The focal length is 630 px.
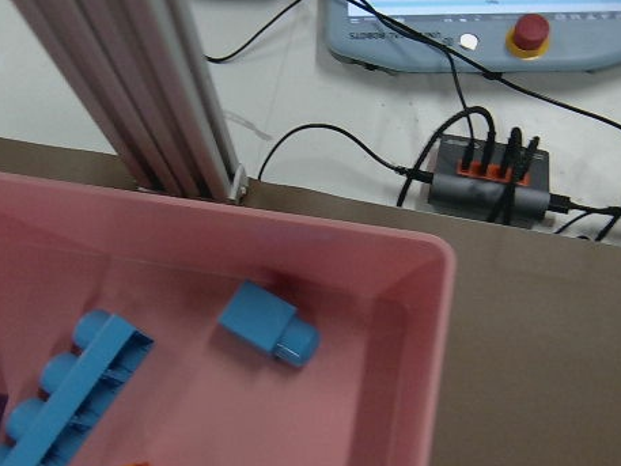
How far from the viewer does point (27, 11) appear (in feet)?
0.845

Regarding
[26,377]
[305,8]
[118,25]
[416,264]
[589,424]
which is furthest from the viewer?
[305,8]

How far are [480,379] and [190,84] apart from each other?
244 mm

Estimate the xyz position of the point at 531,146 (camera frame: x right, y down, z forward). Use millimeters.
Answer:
(163, -64, 464)

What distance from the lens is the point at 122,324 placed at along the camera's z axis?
37.3cm

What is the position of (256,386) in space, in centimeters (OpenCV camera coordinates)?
(-3.4, 9.6, 39.0)

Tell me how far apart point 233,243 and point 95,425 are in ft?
0.474

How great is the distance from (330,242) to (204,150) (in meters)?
0.086

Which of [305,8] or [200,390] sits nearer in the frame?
[200,390]

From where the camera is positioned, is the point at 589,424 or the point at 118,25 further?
the point at 589,424

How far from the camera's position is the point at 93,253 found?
425mm

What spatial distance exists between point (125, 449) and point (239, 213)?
17.2 centimetres

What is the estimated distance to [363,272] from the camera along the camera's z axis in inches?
14.52

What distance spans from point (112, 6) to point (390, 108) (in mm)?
367

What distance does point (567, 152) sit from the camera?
0.554 meters

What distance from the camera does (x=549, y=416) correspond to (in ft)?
1.234

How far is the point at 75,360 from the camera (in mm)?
379

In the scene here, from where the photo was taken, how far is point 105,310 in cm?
41.1

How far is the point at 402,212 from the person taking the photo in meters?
0.428

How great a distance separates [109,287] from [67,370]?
0.065 meters

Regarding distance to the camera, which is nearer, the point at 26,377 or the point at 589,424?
the point at 589,424

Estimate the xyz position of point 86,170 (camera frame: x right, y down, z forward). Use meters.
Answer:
(-0.159, -0.044, 0.449)

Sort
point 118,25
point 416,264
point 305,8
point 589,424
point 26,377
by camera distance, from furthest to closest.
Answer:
point 305,8 > point 26,377 > point 589,424 > point 416,264 > point 118,25
